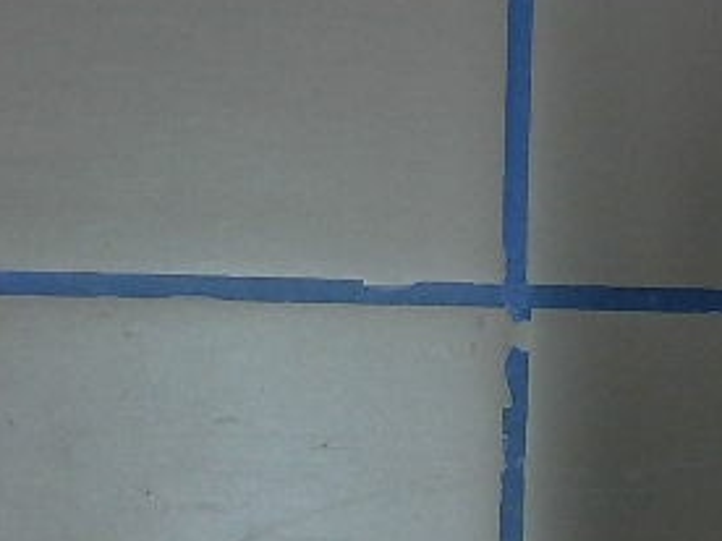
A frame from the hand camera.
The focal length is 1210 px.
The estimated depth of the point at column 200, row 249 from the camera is 50.8 centimetres.
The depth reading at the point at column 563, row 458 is 49.6 centimetres.
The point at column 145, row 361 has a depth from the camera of 51.4 centimetres.
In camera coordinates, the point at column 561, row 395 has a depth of 49.4 centimetres.
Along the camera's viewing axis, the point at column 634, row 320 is 48.8 centimetres out.
